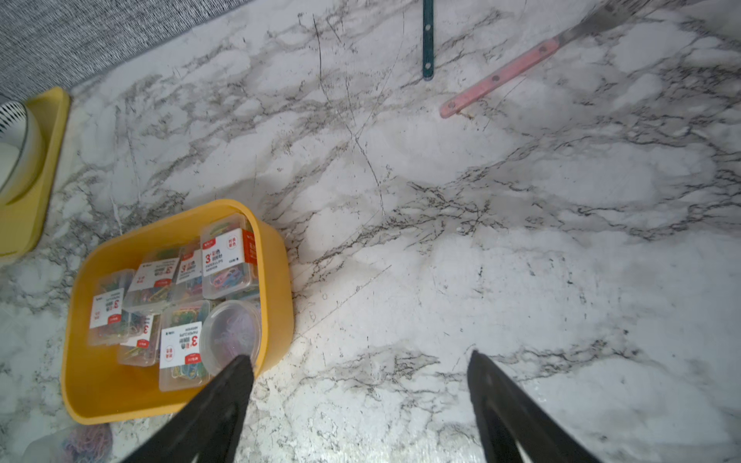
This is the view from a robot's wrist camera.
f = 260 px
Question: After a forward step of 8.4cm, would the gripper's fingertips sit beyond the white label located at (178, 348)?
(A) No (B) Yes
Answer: A

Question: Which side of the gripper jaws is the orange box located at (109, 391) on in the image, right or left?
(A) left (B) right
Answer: A

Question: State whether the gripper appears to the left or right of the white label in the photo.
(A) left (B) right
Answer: B

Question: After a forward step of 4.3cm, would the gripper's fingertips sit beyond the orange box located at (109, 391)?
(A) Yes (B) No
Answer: B

